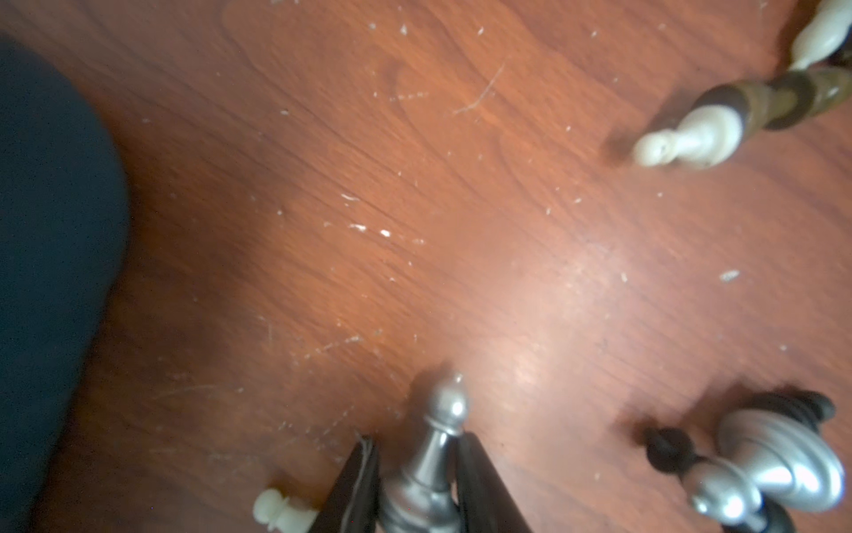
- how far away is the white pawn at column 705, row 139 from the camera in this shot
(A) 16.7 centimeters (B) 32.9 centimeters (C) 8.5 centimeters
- (C)
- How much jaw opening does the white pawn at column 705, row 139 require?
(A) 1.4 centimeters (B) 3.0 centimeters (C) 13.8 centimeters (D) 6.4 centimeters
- (A)
